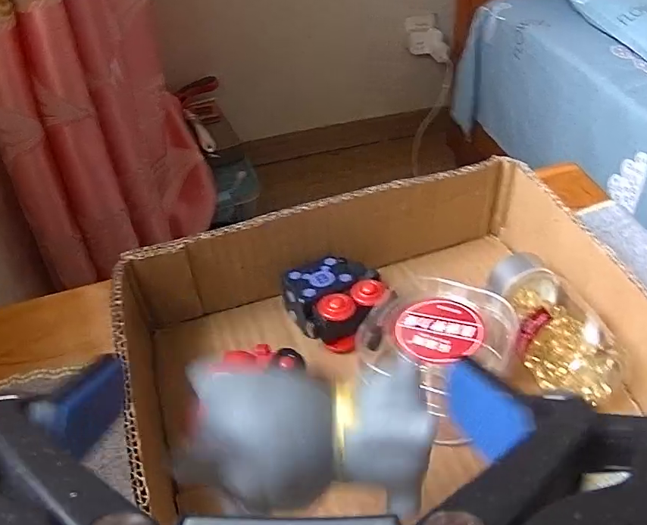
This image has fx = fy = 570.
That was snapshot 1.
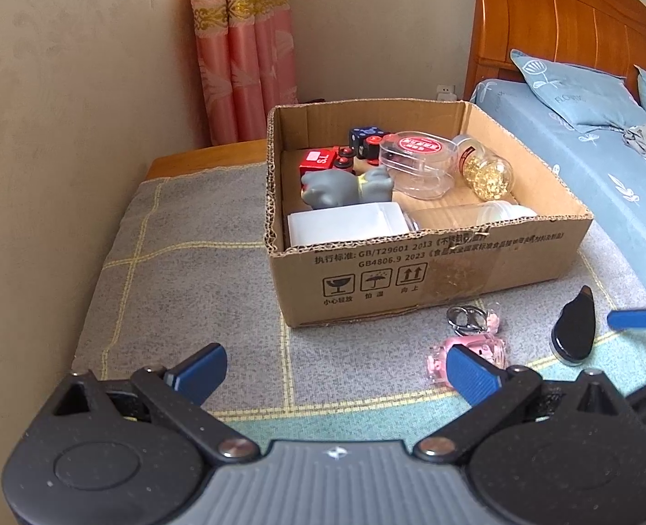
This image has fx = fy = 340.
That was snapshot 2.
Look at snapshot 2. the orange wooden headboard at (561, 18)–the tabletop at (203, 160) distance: 58.5 inches
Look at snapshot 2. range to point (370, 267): 8.2 inches
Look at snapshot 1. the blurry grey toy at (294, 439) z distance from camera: 4.7 inches
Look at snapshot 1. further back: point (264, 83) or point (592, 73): Point (264, 83)
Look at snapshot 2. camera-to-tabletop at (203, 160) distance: 16.7 inches
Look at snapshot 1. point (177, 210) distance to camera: 40.0 inches
